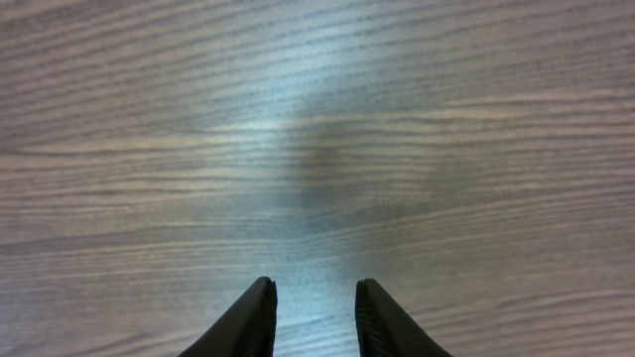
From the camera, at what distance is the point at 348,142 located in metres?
0.239

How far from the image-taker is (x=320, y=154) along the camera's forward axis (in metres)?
0.240

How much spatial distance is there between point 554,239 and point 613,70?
131 millimetres

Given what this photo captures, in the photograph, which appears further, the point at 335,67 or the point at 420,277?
the point at 420,277

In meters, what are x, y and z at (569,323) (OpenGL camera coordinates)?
(0.216, -0.125, -0.271)

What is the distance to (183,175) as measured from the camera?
0.243 m

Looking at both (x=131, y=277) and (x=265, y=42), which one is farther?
(x=131, y=277)

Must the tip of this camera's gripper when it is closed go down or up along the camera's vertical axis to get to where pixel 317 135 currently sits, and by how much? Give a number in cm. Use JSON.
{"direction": "up", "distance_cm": 6.6}

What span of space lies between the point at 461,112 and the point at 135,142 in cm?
24.2

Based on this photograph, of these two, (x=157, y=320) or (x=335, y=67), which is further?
(x=157, y=320)

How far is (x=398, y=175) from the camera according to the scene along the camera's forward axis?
9.60 inches

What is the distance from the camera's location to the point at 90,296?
10.34 inches

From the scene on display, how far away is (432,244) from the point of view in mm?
255

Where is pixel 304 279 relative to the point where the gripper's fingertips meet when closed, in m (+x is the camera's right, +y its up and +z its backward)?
(-0.008, -0.048, -0.166)

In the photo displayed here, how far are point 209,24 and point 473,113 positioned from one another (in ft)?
0.653

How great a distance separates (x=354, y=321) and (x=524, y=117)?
0.208m

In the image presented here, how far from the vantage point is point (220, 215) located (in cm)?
25.0

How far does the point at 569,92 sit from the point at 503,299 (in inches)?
6.68

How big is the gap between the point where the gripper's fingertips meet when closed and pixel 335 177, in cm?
15.4

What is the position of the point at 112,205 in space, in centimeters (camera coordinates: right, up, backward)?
(-15.6, -2.2, -24.8)

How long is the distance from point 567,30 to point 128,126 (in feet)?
1.053

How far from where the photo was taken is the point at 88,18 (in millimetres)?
221

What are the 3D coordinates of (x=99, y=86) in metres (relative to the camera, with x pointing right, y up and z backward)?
(-0.155, 0.065, -0.230)

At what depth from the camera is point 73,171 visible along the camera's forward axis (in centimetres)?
24.2

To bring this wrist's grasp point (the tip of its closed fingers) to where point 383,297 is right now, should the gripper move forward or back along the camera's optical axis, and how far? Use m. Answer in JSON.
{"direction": "back", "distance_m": 0.017}
